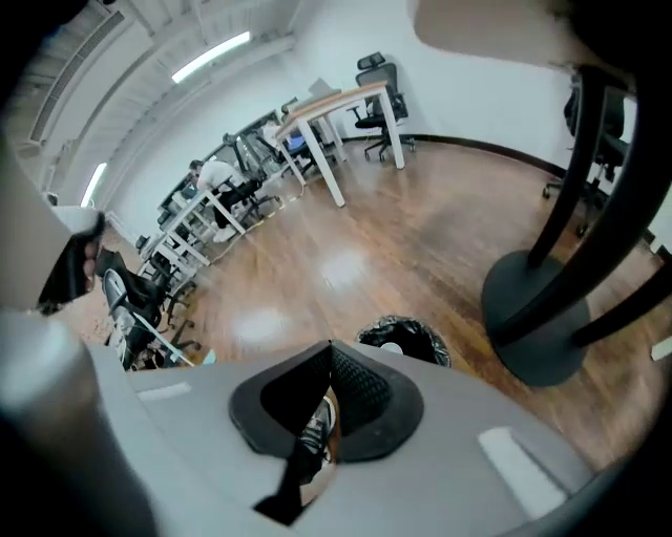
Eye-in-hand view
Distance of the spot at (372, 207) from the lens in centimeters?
about 102.3 centimeters

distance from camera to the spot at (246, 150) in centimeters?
about 266.0 centimeters

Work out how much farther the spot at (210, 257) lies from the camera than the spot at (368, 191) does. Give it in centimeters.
about 75.8 centimeters

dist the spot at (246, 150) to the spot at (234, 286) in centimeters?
about 319.2 centimeters

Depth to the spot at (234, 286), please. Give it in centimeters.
about 116.6 centimeters

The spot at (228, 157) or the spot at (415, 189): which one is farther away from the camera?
the spot at (228, 157)

